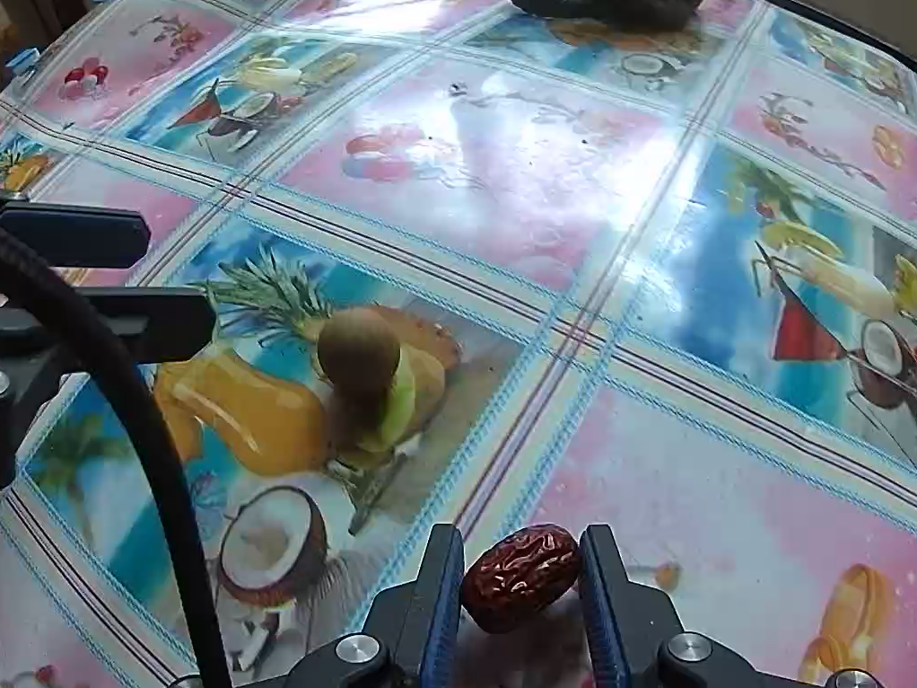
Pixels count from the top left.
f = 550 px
Please tell me the depth of the red date at (533, 566) as seen from the camera. Use inches. Answer in JSON.
Answer:
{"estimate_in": 4.4}
How long does the red date at (533, 566) measure from end to end? Use inches. Answer in JSON.
Answer:
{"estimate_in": 1.1}
Hey, how wide's the red date at (533, 566)? Use inches. Answer in JSON.
Answer:
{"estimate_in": 0.7}
